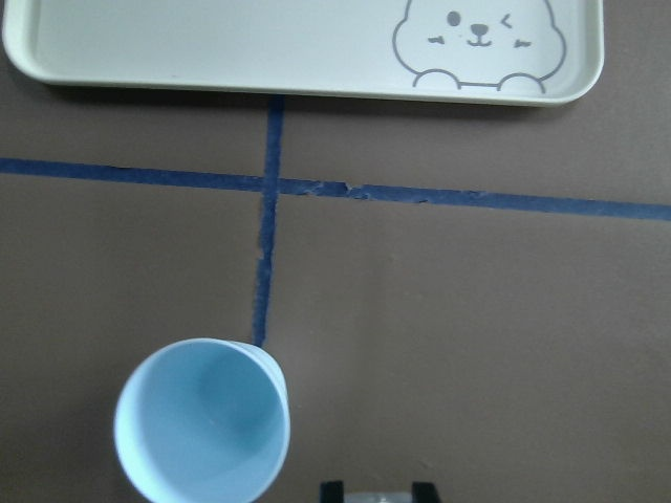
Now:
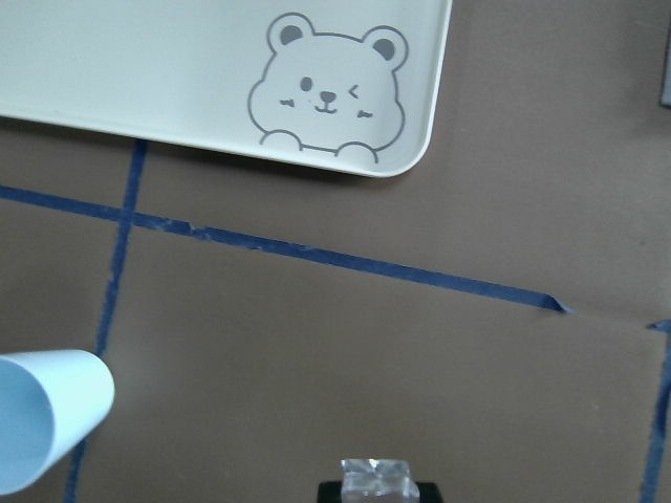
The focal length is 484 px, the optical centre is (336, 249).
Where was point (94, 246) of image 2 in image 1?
[237, 222]
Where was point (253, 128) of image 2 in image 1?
[403, 70]
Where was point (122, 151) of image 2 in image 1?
[256, 112]
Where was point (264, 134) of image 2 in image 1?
[416, 76]
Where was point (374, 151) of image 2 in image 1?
[540, 81]
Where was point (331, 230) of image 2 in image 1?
[506, 171]
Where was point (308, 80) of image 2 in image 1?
[455, 14]
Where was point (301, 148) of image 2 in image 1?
[459, 86]
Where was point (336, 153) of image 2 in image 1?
[498, 87]
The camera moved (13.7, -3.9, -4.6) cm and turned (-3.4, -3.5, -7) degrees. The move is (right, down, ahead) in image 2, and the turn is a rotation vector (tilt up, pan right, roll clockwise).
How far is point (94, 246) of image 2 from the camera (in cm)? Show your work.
Match in image 1: (237, 222)
Lens distortion: small
Corrected for the turn = (237, 222) rotated by (3.4, 3.5, 7) degrees = (273, 184)
Shift in x = 273 - 94 = 179 px
Pixels from centre = 273 - 336 = -63 px
Depth = (focal length * move right - pixels from centre * move ahead) / shift = (484 * 13.7 - (-63) * (-4.6)) / 179 = (6630.8 - 289.8) / 179 = 6341 / 179 = 35.4 cm
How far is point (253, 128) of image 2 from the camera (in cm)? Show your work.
Match in image 1: (403, 70)
Lens distortion: small
Corrected for the turn = (403, 70) rotated by (3.4, 3.5, 7) degrees = (459, 46)
Shift in x = 459 - 253 = 206 px
Pixels from centre = 459 - 336 = 123 px
Depth = (focal length * move right - pixels from centre * move ahead) / shift = (484 * 13.7 - 123 * (-4.6)) / 206 = (6630.8 - (-565.8)) / 206 = 7196.6 / 206 = 34.9 cm
